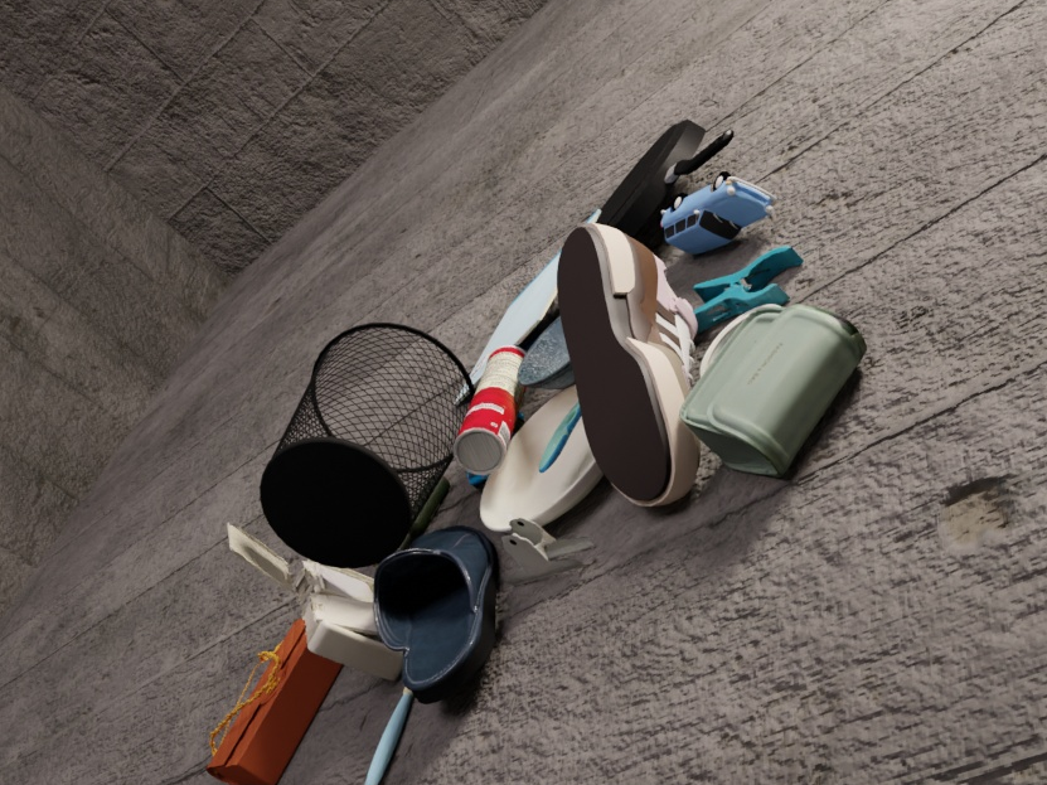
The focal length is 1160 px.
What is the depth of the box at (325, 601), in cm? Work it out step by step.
Opposite edges: (228, 523), (398, 677)
Real size across the view ≈ 21.5 cm
Size in pixels = √((398 - 228)² + (677 - 523)²) = 229 px
Depth = focal length × real size / size in pixels = 1160 × 21.5 / 229 = 108.9 cm
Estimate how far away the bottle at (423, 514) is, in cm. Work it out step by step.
Opposite edges: (448, 479), (404, 548)
Real size across the view ≈ 8.8 cm
Size in pixels = √((448 - 404)² + (548 - 479)²) = 82 px
Depth = focal length × real size / size in pixels = 1160 × 8.8 / 82 = 124.5 cm
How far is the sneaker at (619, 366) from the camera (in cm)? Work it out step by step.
Opposite edges: (605, 224), (665, 506)
Real size across the view ≈ 25.2 cm
Size in pixels = √((665 - 605)² + (506 - 224)²) = 288 px
Depth = focal length × real size / size in pixels = 1160 × 25.2 / 288 = 101.5 cm
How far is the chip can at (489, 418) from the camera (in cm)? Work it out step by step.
Opposite edges: (519, 347), (469, 474)
Real size across the view ≈ 14.0 cm
Size in pixels = √((519 - 469)² + (474 - 347)²) = 136 px
Depth = focal length × real size / size in pixels = 1160 × 14.0 / 136 = 119.4 cm
